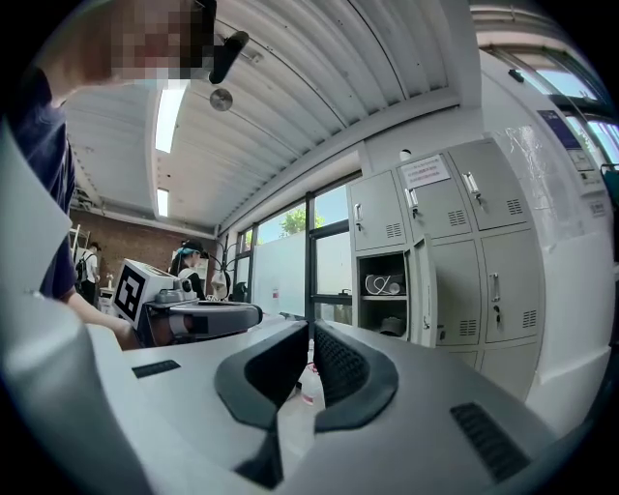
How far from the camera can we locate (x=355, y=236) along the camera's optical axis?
0.78m

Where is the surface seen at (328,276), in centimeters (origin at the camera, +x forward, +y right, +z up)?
(173.5, 22.1, -34.2)

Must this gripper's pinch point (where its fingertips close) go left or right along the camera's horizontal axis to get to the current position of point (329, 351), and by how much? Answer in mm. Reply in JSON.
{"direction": "right", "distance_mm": 19}

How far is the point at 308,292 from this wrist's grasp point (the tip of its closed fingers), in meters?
1.78

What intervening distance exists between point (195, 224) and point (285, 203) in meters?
3.11

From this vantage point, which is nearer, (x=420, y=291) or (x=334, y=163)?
(x=420, y=291)

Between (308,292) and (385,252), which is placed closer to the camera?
(385,252)

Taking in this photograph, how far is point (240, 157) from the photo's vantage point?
1787 mm

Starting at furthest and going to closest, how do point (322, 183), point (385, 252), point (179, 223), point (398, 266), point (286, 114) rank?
point (179, 223), point (322, 183), point (286, 114), point (398, 266), point (385, 252)

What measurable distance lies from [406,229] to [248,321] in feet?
2.32

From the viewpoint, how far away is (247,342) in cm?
6.6

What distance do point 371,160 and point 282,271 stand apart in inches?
76.18

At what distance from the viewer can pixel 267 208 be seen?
8.649 ft

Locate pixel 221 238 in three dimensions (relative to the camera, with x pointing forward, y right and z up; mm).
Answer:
(3907, -2580, 305)

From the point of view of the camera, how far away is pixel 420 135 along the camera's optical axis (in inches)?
37.17

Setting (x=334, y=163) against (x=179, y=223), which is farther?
(x=179, y=223)

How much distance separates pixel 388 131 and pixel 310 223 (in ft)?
4.76

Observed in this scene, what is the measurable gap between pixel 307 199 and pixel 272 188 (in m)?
0.62

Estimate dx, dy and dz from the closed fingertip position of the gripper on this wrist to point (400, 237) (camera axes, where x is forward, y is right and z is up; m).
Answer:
(0.508, 0.429, 0.106)

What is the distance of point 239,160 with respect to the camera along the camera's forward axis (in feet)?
6.07

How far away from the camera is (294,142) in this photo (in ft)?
5.34

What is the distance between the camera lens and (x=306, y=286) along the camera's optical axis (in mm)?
1844

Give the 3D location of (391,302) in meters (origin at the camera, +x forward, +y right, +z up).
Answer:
(0.913, 0.567, -0.374)

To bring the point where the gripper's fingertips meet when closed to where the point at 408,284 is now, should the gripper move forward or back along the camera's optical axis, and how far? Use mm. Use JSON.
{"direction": "forward", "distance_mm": 447}

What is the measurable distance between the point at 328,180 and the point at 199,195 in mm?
2635

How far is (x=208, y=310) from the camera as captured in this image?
5.09 inches

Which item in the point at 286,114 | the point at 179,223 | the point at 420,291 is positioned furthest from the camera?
the point at 179,223
